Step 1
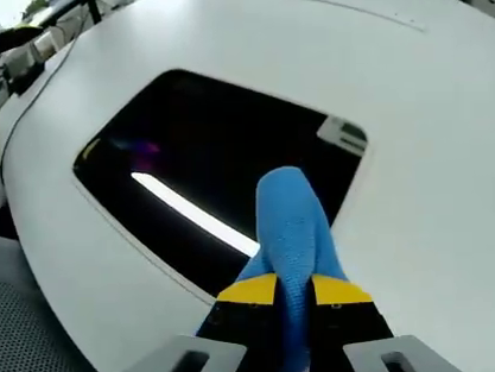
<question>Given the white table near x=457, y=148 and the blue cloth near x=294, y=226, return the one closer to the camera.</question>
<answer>the blue cloth</answer>
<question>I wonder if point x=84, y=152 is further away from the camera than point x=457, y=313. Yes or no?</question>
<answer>yes</answer>
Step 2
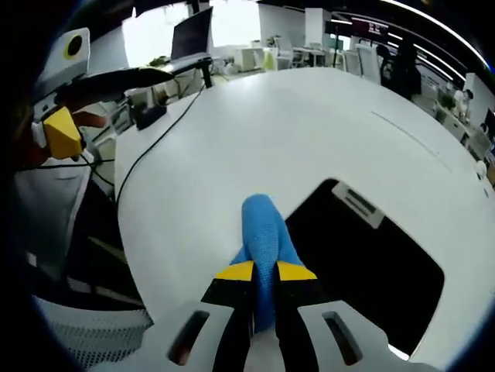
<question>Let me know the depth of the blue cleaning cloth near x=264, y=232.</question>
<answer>12.1 centimeters</answer>
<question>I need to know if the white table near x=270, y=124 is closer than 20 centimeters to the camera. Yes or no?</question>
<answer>no</answer>
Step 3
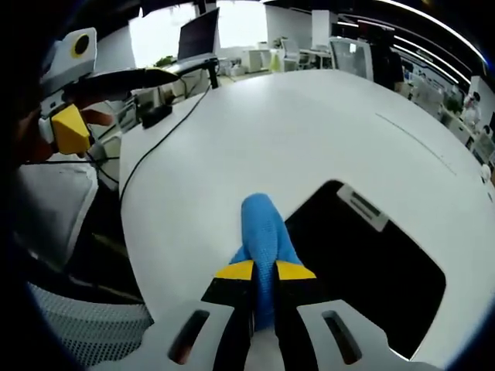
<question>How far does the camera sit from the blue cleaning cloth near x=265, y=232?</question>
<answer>11.9 centimeters</answer>
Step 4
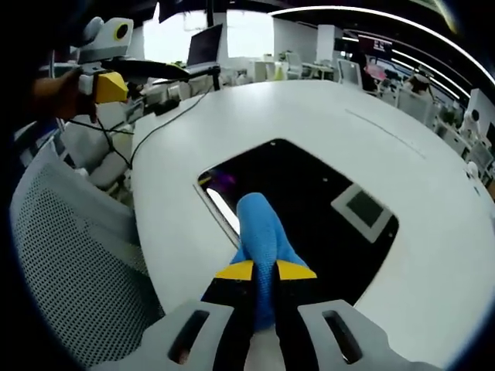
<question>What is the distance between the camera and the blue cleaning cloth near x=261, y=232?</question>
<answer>12.0 centimeters</answer>
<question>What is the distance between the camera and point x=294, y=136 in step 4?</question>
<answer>27.9 centimeters</answer>
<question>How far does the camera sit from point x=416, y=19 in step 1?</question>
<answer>31.4 centimeters</answer>
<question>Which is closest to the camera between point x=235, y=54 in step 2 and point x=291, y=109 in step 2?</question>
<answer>point x=291, y=109 in step 2</answer>
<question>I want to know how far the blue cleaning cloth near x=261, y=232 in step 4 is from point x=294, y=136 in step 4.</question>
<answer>21.4 centimeters</answer>
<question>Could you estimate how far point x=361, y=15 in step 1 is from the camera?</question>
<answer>31.5 centimeters</answer>
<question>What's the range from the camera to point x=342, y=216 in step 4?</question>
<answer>15.6 centimeters</answer>
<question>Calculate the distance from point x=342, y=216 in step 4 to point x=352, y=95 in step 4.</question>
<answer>75.5 centimeters</answer>
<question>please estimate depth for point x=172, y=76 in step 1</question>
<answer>25.0 centimeters</answer>
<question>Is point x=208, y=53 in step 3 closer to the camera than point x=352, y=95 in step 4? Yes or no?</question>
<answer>yes</answer>
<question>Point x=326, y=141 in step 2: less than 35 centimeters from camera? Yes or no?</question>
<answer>yes</answer>
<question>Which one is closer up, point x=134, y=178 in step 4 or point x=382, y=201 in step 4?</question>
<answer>point x=382, y=201 in step 4</answer>
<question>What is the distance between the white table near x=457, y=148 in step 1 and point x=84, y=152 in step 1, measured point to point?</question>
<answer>34.9 centimeters</answer>
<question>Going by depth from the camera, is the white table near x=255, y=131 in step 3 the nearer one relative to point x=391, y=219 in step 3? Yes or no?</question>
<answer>no</answer>
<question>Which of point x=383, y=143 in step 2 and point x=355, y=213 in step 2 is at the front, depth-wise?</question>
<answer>point x=355, y=213 in step 2</answer>
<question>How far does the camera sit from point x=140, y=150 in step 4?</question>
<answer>28.3 centimeters</answer>
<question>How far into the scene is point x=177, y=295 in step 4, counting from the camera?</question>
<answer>10.9 centimeters</answer>
